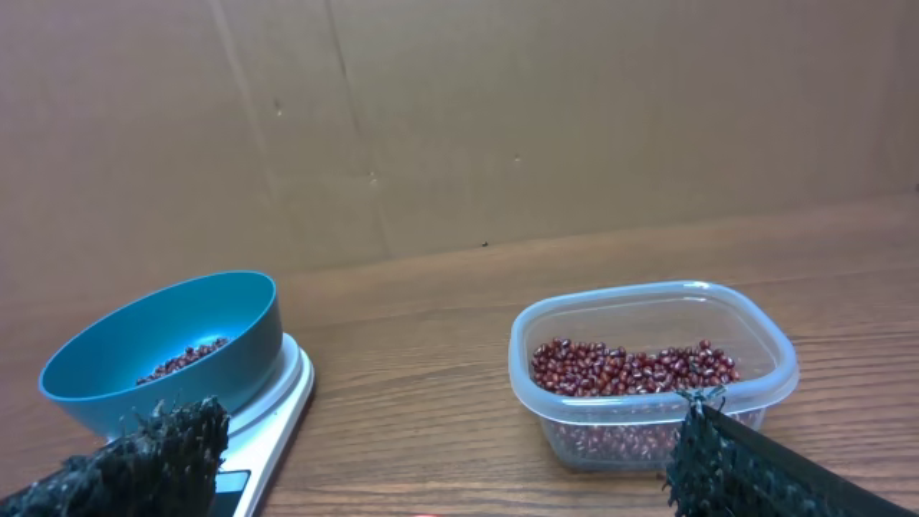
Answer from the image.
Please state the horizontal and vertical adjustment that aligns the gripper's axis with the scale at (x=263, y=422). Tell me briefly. Move the gripper 5.9 inches left and 7.6 inches down.
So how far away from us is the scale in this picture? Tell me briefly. Its depth is about 14.1 inches.
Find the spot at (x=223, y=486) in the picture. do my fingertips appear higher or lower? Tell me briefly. The fingertips are higher in the picture.
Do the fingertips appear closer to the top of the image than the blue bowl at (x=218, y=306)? No.
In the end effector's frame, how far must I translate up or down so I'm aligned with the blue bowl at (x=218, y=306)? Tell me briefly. Shift 6.1 inches down.
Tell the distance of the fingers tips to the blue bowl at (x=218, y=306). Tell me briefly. Approximately 16.2 inches.
